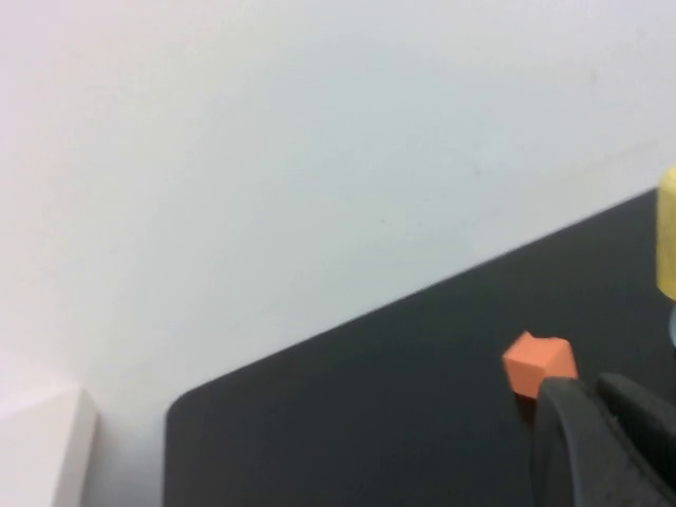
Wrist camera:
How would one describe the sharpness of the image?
The image is somewhat soft, with little fine detail visible.
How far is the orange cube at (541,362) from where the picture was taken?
Roughly 20.5 inches.
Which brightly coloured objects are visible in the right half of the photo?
An orange block and a partly visible yellow object
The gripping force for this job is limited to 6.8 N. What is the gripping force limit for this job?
6.8 N
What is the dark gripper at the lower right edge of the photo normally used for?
It is normally used for grasping and holding objects.
